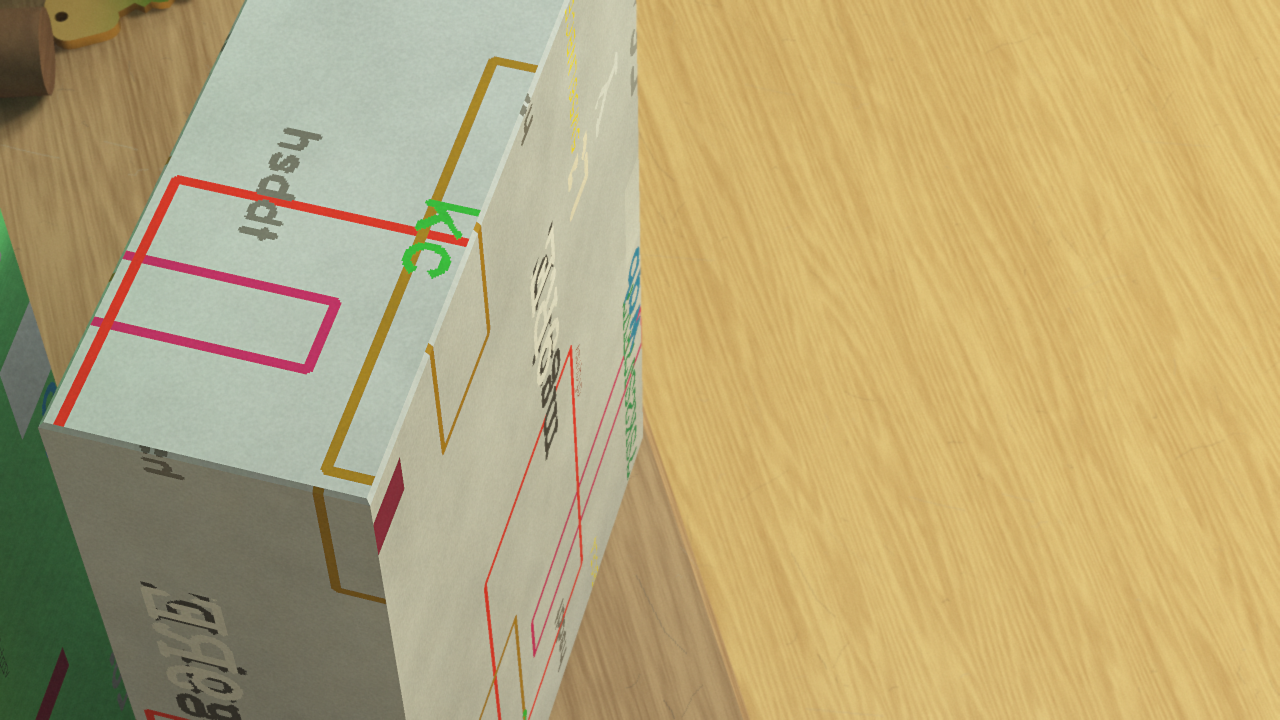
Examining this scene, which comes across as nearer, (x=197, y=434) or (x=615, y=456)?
(x=197, y=434)

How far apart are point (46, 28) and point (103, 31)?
0.02 m

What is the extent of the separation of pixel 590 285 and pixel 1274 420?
0.91 meters

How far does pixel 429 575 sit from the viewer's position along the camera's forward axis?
0.51 m

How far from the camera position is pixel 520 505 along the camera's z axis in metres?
0.58

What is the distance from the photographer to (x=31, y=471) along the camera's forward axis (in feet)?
1.81

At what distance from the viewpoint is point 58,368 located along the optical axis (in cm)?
73.3

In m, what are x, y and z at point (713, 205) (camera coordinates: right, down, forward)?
(0.040, -0.085, 1.532)

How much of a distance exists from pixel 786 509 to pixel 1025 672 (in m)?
0.15

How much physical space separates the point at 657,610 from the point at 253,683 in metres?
0.18

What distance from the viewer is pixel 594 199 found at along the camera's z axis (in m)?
0.59

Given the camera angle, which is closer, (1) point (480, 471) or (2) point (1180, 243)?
(1) point (480, 471)

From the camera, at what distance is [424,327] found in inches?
18.78

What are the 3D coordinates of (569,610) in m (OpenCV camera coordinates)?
(-0.017, 0.060, 0.667)

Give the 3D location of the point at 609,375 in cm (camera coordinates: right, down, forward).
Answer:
(-0.7, 0.4, 65.0)

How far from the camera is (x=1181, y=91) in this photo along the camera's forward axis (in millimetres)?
1576

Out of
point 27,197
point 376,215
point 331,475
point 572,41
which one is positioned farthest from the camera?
point 27,197

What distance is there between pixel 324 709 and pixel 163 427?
0.08 m

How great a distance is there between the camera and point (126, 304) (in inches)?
18.92

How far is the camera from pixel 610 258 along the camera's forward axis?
2.031 ft

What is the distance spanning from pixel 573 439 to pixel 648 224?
0.91m

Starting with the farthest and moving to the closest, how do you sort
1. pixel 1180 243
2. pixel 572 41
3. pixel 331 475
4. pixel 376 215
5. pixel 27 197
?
pixel 1180 243
pixel 27 197
pixel 572 41
pixel 376 215
pixel 331 475
